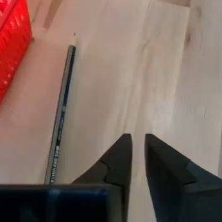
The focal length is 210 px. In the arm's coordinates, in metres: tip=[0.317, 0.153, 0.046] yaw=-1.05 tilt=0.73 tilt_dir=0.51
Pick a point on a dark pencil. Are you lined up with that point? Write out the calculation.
Dark pencil: pixel (60, 116)
Where the gripper would land if lowered straight down: (133, 161)
Gap right in the picture ≈ -0.063 m
Gap up in the picture ≈ 0.037 m
Picture right, in the arm's axes = (cos(yaw), sin(yaw)) = (cos(-1.05), sin(-1.05)) = (0.498, -0.867)
Picture up, in the arm's axes = (-sin(yaw), cos(yaw)) = (0.867, 0.498)
Move = gap right × picture right + gap up × picture up = -0.063 × (0.498, -0.867) + 0.037 × (0.867, 0.498) = (0.001, 0.073) m
New position = tip + move = (0.317, 0.153) + (0.001, 0.073) = (0.318, 0.226) m
Distance to move = √(0.001² + 0.073²) = 0.073 m
Lined up (within 0.02 m)? 0.073 ≥ 0.02, so no
